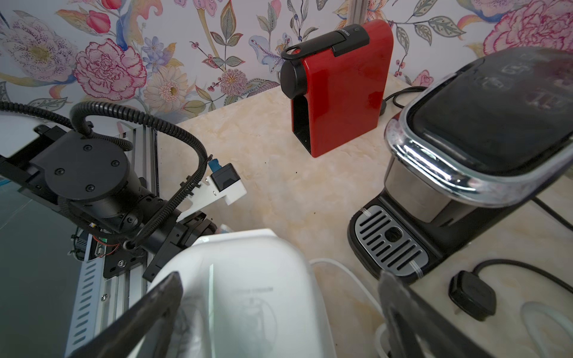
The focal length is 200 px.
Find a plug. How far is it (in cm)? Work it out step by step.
Pixel: (470, 292)
Edge pixels: (462, 309), (485, 282)
Span in pixels = √((485 - 462)² + (309 - 282)²) = 35 px
Real span ≈ 4.2 cm
Depth = focal length · real span / span in pixels = 200 · 4.2 / 35 = 24.0 cm
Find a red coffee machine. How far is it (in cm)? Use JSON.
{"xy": [335, 67], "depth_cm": 33.9}
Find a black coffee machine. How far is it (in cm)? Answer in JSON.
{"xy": [480, 139], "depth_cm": 12.9}
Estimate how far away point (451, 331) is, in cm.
6.3
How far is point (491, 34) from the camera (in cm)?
39.3
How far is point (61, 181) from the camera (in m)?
0.165
